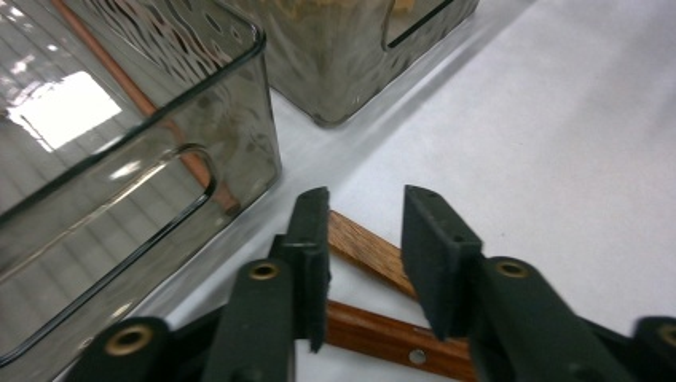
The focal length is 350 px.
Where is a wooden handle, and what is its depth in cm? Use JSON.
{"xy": [367, 333], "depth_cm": 12.3}
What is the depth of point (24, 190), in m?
0.156
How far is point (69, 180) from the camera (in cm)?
7.7
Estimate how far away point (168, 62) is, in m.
0.177
